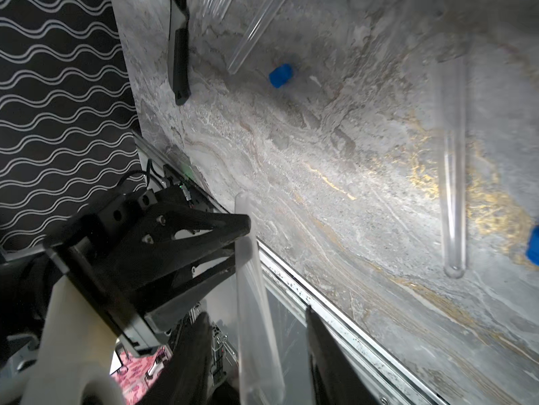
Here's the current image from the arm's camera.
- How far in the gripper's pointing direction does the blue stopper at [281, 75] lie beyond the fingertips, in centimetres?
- Around 18.8cm forward.
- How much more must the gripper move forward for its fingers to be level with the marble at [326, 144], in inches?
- Roughly 6.4in ahead of the tips.
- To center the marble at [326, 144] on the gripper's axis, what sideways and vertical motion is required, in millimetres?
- To line the gripper up with the marble at [326, 144] in its own frame, it should move 63mm to the right and 32mm up.
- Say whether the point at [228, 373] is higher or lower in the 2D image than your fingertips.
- In the 2D image, the point at [228, 373] appears lower than the fingertips.
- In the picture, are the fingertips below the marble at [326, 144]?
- Yes.
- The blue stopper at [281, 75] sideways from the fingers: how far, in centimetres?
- Looks like 1.8cm to the right.
